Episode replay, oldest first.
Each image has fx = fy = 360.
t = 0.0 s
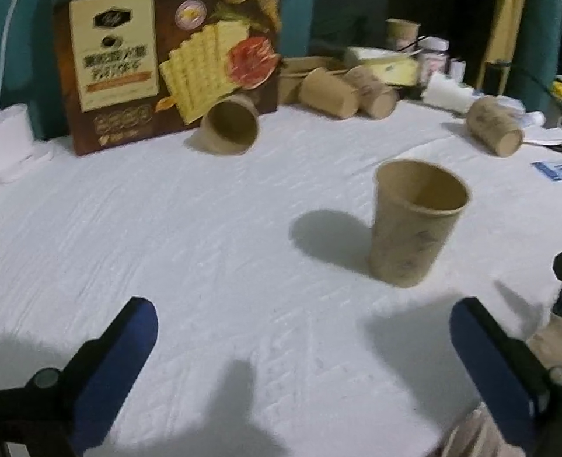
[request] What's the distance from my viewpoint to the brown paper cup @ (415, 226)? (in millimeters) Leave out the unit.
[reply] 235
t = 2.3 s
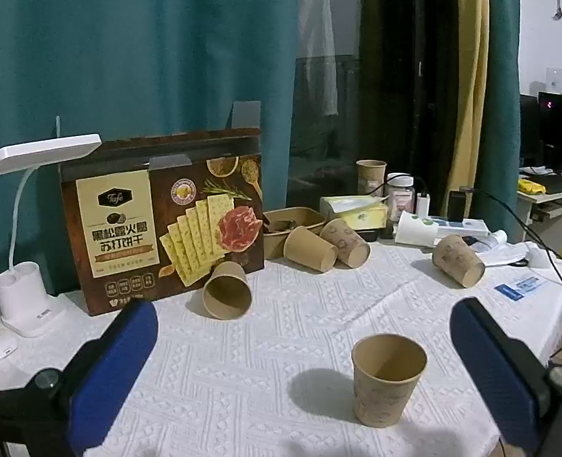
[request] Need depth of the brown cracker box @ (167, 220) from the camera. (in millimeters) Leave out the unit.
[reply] 538
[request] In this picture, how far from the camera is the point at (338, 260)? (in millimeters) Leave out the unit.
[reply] 701
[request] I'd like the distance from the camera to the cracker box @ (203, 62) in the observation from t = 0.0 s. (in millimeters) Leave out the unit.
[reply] 467
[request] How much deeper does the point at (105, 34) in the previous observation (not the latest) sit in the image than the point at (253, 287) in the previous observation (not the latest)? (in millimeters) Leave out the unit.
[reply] 90
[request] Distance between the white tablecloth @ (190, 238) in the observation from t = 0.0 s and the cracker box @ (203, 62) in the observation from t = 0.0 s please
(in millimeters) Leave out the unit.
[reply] 284
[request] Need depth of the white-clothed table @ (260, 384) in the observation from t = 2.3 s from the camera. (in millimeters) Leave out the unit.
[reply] 401
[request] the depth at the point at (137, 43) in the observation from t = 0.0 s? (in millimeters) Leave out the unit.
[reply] 401
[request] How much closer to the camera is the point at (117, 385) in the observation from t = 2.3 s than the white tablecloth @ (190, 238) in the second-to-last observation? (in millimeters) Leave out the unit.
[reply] 239
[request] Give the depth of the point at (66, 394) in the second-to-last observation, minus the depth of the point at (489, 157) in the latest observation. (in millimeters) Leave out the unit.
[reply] -1061
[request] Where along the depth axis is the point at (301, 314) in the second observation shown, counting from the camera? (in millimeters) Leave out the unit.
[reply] 542
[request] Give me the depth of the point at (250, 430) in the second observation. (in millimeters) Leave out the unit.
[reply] 335
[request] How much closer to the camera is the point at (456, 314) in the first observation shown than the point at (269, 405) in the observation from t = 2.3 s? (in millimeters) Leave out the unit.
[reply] 266
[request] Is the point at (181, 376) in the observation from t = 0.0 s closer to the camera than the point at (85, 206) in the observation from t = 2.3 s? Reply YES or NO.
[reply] YES
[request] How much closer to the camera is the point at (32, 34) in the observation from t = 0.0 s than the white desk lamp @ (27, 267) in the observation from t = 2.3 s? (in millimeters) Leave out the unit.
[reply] 83
